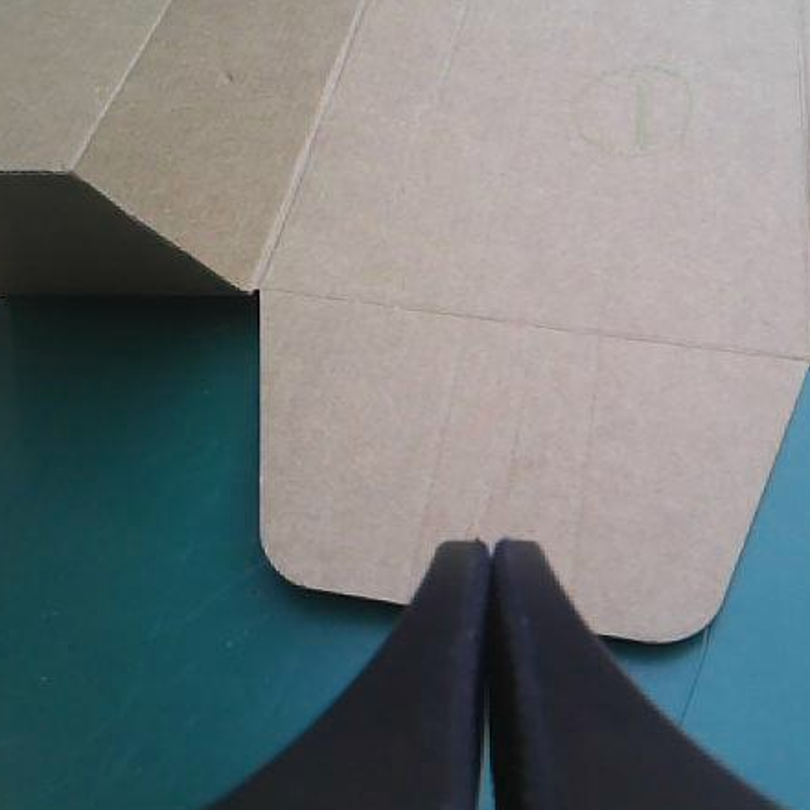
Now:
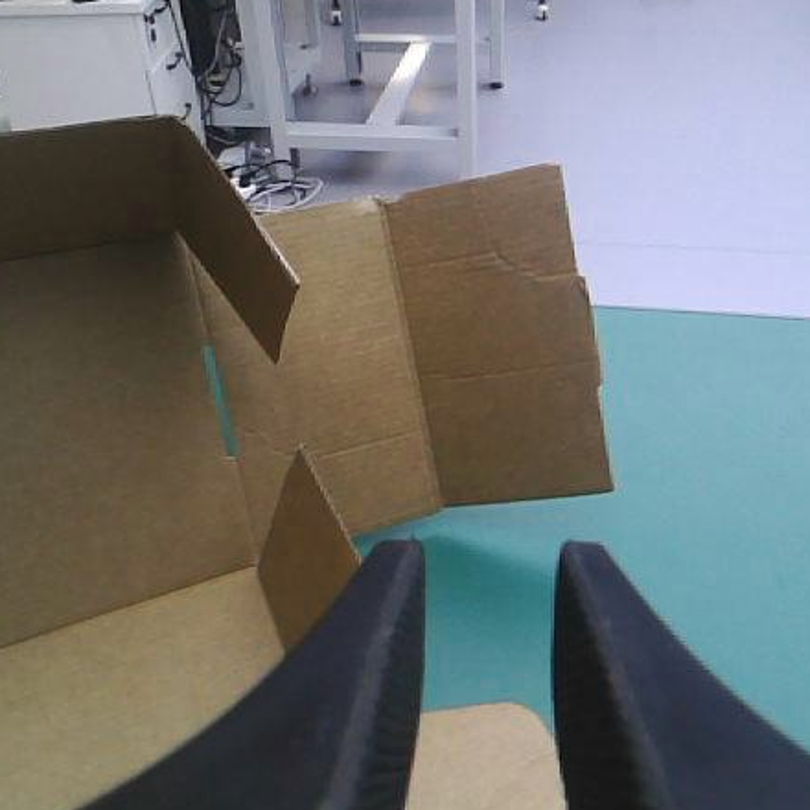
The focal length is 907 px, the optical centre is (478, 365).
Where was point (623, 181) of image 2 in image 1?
out of view
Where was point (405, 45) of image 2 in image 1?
out of view
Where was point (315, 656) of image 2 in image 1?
on the gripper
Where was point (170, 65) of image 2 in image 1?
out of view
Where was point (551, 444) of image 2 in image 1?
out of view
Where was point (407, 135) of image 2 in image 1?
out of view
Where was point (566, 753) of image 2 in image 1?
on the gripper
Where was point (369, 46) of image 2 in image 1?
out of view
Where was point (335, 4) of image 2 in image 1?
out of view
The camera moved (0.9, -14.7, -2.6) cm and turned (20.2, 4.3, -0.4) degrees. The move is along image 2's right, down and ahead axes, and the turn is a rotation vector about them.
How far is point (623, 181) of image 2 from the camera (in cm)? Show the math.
Same point in image 1: out of view, so can't triangulate
Estimated depth ≈ 260.6 cm
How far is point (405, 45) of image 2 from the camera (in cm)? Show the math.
Same point in image 1: out of view, so can't triangulate
Estimated depth ≈ 329.7 cm
